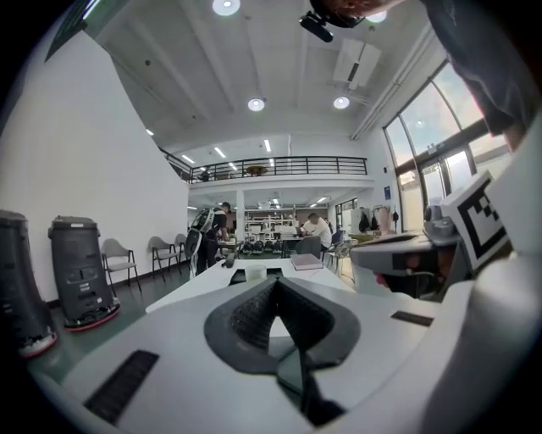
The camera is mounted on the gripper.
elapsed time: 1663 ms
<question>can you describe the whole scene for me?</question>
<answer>it's a fisheye view from a gripper over a white table in a big, high-ceilinged room with a railed upper level. a few people are busy around the tables further back, and there are chairs and two dark upright machines along the left. big windows let in light on the right.</answer>
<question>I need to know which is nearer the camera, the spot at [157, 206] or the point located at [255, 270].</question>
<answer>It's the point located at [255, 270].</answer>
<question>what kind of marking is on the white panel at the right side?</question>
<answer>it has a blocky black-and-white square marker printed on it.</answer>
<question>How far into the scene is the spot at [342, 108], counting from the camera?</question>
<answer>Approximately 3.9 m.</answer>
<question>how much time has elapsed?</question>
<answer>1663 ms</answer>
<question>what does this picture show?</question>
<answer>a wide-angle gripper view of a white table in a bright, open workspace with people in the background.</answer>
